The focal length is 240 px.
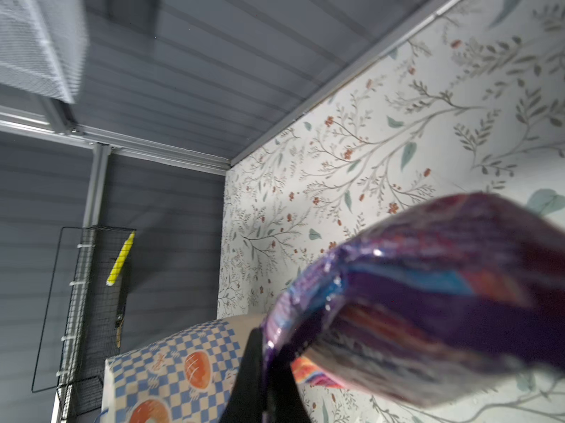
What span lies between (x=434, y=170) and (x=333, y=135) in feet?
0.557

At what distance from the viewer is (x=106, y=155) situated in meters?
0.640

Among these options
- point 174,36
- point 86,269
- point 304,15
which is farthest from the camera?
point 86,269

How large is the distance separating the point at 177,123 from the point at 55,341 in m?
0.596

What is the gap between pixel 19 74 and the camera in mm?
229

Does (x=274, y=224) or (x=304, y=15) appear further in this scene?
(x=274, y=224)

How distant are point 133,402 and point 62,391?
0.515 meters

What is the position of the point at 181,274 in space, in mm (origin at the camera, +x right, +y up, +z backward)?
(-326, -190, -745)

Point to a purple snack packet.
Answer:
(453, 293)

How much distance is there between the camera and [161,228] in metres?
0.725

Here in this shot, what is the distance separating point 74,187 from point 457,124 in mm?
824

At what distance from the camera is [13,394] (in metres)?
0.512

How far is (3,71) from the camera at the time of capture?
22.3cm

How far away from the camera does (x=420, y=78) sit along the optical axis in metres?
0.280

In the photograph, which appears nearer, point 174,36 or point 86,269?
point 174,36

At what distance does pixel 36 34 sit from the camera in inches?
6.98

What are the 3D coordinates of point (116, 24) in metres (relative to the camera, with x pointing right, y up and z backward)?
(-0.239, 0.253, -0.318)

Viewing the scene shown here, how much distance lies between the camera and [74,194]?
60.6 cm
